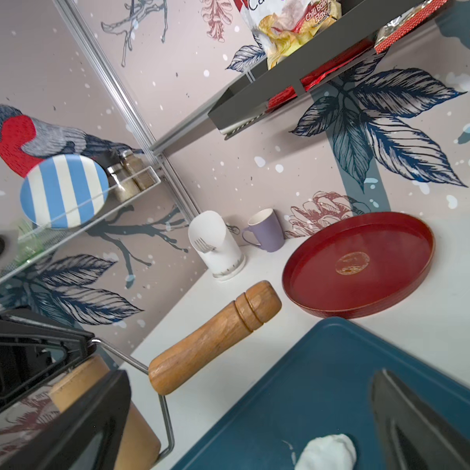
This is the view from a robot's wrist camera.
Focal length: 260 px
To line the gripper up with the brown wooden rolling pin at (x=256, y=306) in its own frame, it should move 0.5 centimetres right and 4.7 centimetres down.
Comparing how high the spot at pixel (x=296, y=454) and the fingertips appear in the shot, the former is lower.
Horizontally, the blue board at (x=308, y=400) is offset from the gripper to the right.
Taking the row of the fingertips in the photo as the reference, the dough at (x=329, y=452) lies below it.
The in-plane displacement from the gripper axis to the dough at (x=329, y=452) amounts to 8.7 centimetres right and 24.0 centimetres down.
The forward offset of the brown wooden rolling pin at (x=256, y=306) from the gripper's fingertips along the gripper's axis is 9.2 centimetres.
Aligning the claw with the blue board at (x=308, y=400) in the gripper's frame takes 8.0 centimetres right and 26.4 centimetres down.
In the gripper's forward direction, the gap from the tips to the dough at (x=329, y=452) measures 9.4 centimetres.
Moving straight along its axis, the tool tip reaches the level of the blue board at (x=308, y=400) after 16.4 centimetres.
